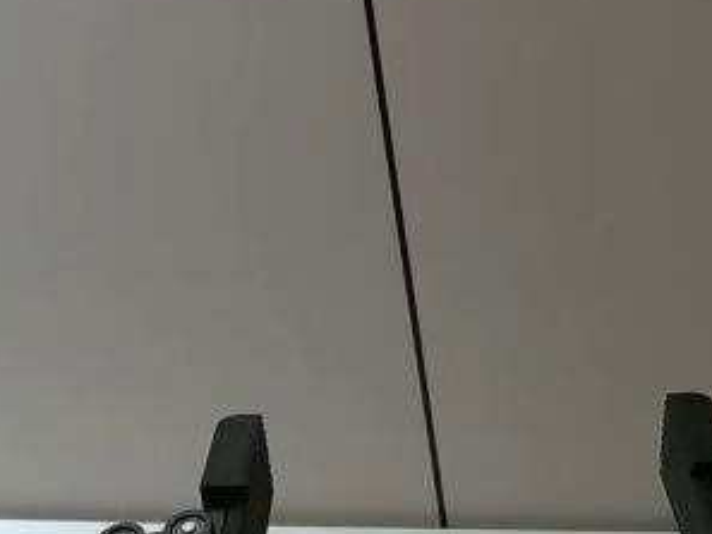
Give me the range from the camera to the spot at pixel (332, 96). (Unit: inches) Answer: around 20.0 inches
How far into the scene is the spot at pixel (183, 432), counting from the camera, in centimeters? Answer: around 63.0 centimeters
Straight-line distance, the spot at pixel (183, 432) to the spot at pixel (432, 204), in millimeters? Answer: around 236 millimeters
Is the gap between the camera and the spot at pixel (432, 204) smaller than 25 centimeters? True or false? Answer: false
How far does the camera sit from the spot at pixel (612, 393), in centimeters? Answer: around 53.7 centimeters
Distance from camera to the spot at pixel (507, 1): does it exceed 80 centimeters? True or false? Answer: false
